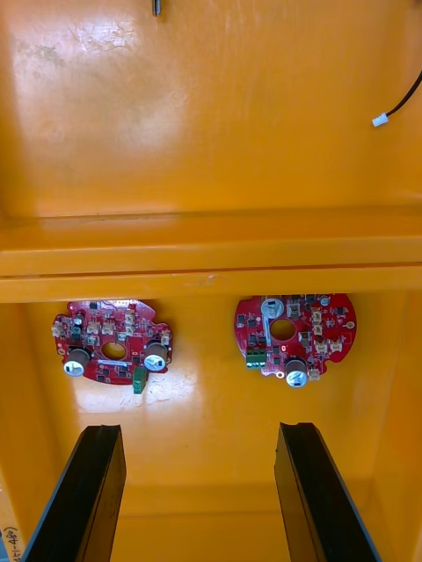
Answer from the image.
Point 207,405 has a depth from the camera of 302 mm.
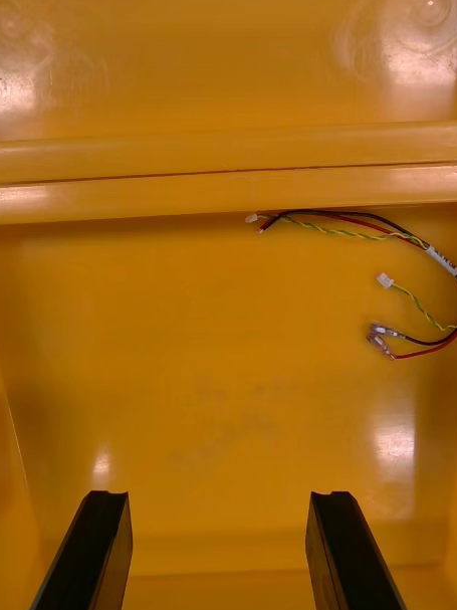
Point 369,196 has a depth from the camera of 161 mm.
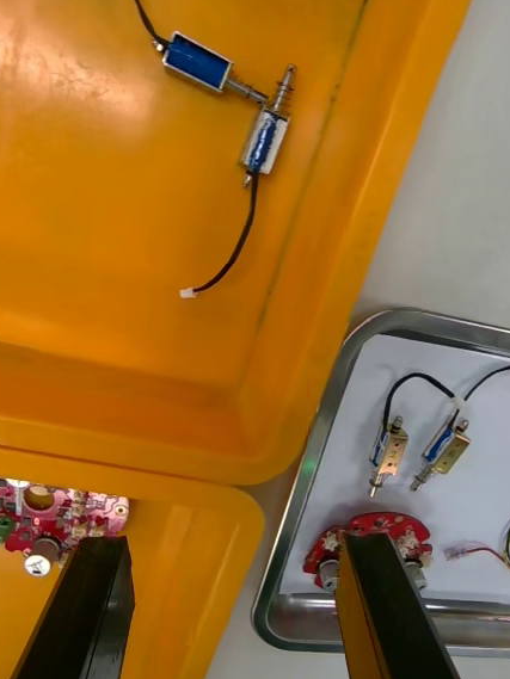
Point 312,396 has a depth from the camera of 225 mm.
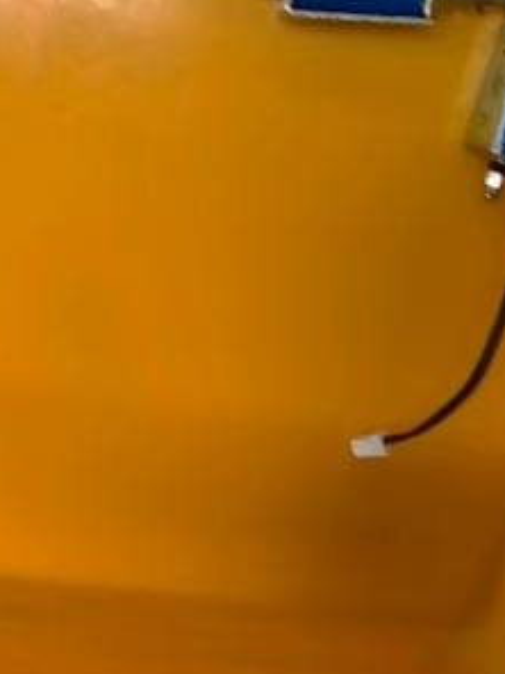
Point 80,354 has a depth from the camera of 213 mm.
